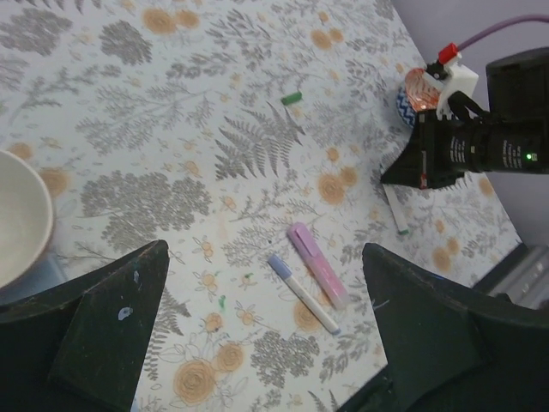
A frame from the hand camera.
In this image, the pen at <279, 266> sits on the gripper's right.
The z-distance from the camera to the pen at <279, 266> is 39.1cm.
